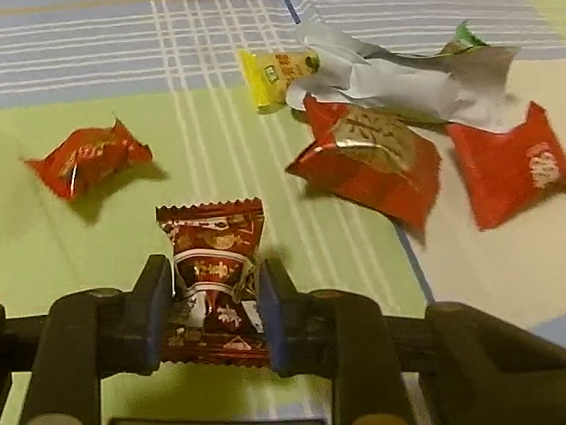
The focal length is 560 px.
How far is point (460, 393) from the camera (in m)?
0.069
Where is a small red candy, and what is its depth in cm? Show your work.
Pixel: (88, 160)
Endpoints: (41, 182), (133, 136)
Apparent span = sqrt((133 - 41)^2 + (182 - 136)^2) = 103 px
Actual span: about 4.0 cm
Distance = focal length * actual span / apparent span = 560 * 4.0 / 103 = 21.7 cm
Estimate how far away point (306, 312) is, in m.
0.102
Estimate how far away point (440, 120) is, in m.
0.239
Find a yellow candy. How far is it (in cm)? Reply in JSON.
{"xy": [279, 74], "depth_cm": 25.0}
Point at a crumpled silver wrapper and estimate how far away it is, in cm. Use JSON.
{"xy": [397, 78], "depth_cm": 23.8}
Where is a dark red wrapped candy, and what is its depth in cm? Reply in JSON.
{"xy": [212, 284], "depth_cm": 14.6}
